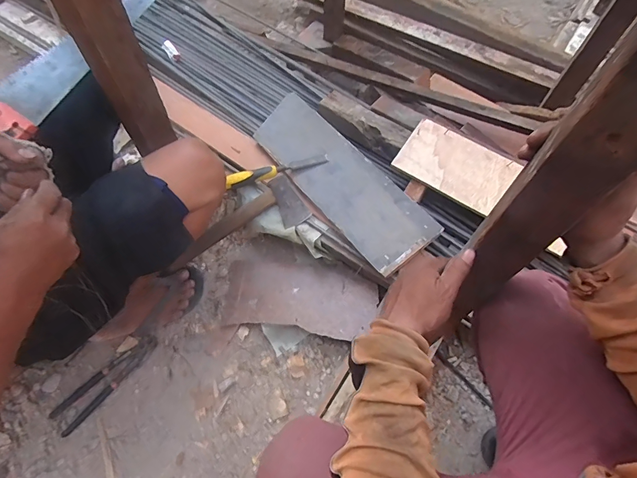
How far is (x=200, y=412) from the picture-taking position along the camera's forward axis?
0.756m

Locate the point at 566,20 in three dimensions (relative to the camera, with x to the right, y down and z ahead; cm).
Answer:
(86.6, -76.5, 137.1)

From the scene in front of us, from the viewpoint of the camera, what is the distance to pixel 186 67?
3.497ft

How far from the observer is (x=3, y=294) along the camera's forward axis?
0.421 meters

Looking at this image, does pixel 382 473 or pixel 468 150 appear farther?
pixel 468 150

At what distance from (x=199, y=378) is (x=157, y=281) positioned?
0.221 m

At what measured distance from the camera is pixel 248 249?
0.929 meters

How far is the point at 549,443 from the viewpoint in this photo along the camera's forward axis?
1.487 feet

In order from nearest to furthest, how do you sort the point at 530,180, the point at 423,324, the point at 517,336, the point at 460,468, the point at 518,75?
the point at 530,180 < the point at 423,324 < the point at 517,336 < the point at 460,468 < the point at 518,75

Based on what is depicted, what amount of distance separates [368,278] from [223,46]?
2.630 feet

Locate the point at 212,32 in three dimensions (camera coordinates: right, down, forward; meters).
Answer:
(-0.313, -0.613, 1.162)

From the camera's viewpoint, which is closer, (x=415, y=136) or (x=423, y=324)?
(x=423, y=324)

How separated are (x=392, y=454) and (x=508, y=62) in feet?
3.274

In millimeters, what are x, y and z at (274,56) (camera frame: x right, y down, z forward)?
(-124, -518, 1115)

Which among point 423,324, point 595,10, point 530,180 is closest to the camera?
point 530,180

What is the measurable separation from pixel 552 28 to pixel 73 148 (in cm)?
153.7

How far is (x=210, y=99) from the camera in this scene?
1.015 m

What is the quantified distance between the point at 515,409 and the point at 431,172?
1.545 ft

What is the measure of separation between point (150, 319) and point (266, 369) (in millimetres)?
265

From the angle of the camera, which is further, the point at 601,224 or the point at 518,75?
the point at 518,75

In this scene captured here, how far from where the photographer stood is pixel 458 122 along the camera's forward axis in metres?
0.951

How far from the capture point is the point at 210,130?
0.961 m

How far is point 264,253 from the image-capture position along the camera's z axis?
927 mm
